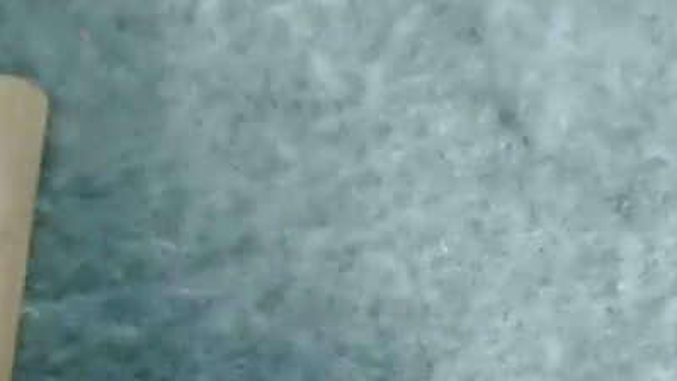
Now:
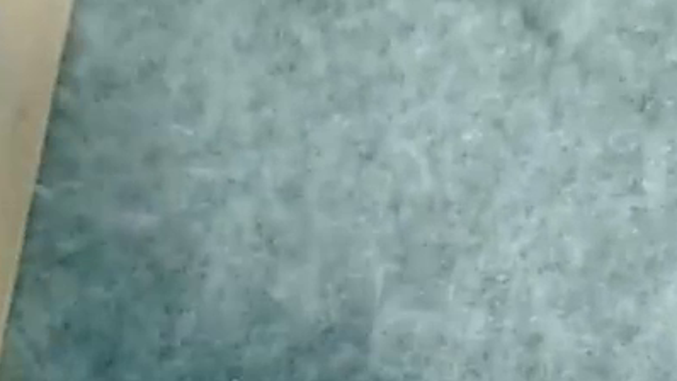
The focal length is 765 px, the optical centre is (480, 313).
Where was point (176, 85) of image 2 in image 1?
[155, 192]
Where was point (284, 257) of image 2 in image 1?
[269, 365]
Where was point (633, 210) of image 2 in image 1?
[608, 311]
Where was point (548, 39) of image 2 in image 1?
[524, 138]
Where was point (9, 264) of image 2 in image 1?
[2, 380]
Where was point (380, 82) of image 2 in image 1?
[357, 185]
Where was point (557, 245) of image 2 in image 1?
[534, 347]
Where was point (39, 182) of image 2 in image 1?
[27, 293]
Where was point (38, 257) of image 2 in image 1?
[30, 369]
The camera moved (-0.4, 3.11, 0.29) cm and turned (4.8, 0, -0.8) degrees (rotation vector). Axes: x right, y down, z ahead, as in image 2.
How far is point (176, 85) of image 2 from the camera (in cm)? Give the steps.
Same point in image 1: (155, 192)
Lens distortion: small
With the camera's turn undone = (155, 192) rotated by (-4.8, 0, 0.8) degrees = (159, 253)
Disparity in y = 253 - 85 = 168 px
Pixels from centre = 253 - 313 = -60 px
Depth = (focal length · move down - pixels from centre · move ahead) / disparity = (765 · 3.11 - (-60) · 0.29) / 168 = (2379.15 - (-17.4)) / 168 = 2396.55 / 168 = 14.3 cm
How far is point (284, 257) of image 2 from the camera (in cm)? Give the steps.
Same point in image 1: (269, 365)
Lens distortion: small
With the camera's turn undone = (269, 365) rotated by (-4.8, 0, 0.8) degrees = (266, 427)
Disparity in y = 427 - 257 = 170 px
Pixels from centre = 427 - 313 = 114 px
Depth = (focal length · move down - pixels from centre · move ahead) / disparity = (765 · 3.11 - 114 · 0.29) / 170 = (2379.15 - 33.06) / 170 = 2346.09 / 170 = 13.8 cm
